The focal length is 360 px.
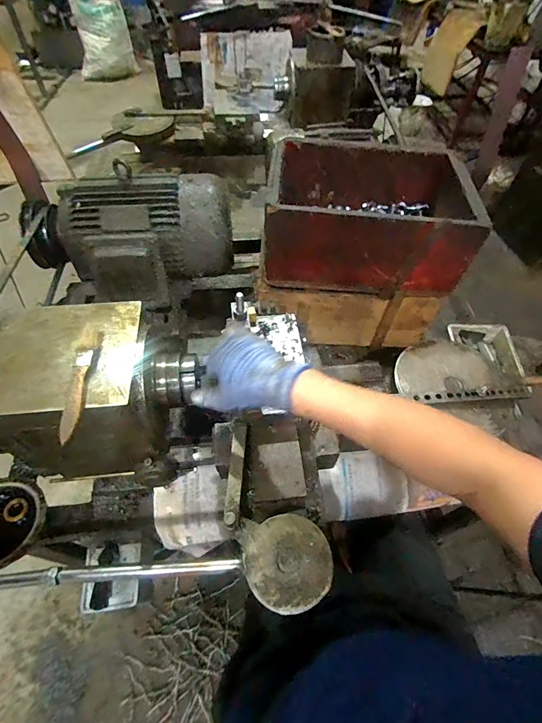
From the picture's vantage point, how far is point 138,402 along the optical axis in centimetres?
41.2

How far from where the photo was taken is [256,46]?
226.0cm

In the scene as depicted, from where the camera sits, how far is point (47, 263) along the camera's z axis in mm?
706

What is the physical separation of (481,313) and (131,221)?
2.13 metres

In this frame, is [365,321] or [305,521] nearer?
[305,521]

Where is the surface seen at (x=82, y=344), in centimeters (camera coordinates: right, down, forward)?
(-21.7, -2.0, 41.7)

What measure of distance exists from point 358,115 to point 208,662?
1.71 m

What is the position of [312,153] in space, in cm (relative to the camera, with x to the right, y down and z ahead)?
(7.9, -39.9, 69.5)

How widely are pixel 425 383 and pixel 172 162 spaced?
1.12 metres

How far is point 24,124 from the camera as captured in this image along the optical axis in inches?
27.82

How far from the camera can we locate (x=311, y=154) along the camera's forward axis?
27.47 inches

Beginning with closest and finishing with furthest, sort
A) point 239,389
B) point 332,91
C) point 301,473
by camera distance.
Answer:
point 239,389 < point 301,473 < point 332,91

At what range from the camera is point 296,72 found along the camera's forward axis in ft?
3.49

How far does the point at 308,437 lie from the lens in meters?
0.53

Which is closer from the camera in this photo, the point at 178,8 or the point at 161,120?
the point at 161,120

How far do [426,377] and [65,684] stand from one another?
129.1 centimetres

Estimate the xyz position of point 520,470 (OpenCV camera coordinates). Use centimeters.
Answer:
(20.7, 9.1, 30.2)

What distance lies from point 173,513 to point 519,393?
590 millimetres

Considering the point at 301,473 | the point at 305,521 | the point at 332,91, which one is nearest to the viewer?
the point at 305,521

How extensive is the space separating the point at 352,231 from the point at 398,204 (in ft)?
0.89

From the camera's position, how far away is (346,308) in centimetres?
70.8

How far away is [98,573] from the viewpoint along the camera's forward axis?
425 millimetres
